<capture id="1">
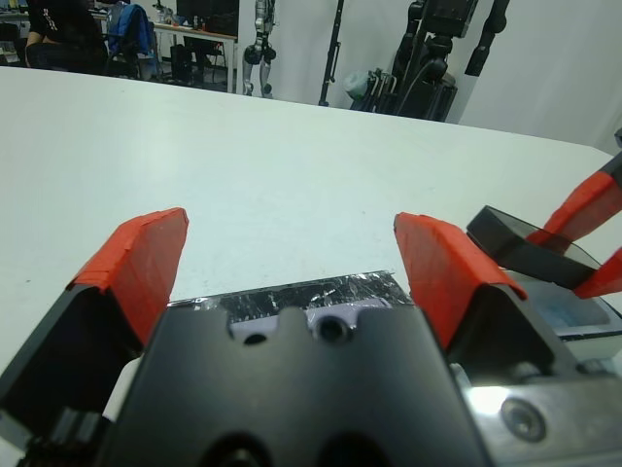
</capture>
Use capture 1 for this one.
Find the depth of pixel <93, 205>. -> 20.8 centimetres
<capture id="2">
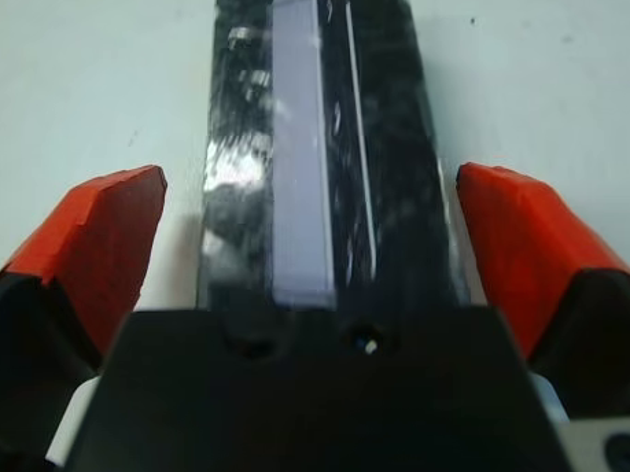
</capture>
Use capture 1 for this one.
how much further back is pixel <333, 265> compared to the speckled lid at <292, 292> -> 5.4 centimetres
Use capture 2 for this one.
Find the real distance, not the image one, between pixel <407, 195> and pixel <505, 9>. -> 10.5 centimetres
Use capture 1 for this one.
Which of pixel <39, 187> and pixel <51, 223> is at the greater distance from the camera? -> pixel <39, 187>
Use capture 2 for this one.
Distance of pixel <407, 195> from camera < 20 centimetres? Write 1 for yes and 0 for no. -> 1
